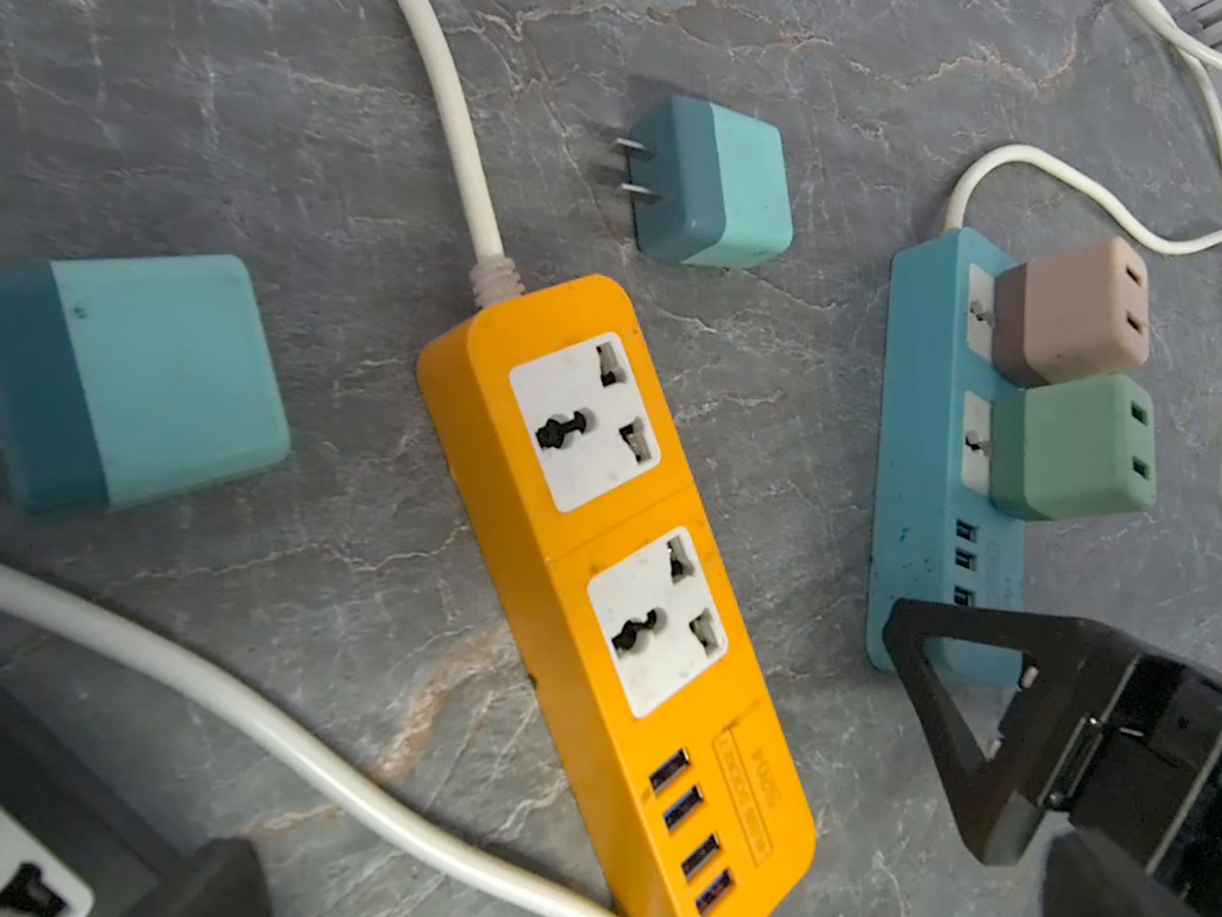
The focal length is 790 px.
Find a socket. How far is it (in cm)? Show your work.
Position in the image: (603, 562)
Endpoints: (525, 663), (731, 589)
Span in the image = √((731 − 525)² + (663 − 589)²) = 219 px
Real span ≈ 5.6 cm
Depth = focal length × real span / span in the image = 790 × 5.6 / 219 = 20.2 cm
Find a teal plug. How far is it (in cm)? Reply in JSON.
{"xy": [704, 183], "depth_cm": 23.1}
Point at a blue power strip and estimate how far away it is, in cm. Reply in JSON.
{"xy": [945, 539], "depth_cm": 27.0}
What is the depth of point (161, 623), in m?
0.16
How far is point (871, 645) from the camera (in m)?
0.28
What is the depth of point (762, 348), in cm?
27.3
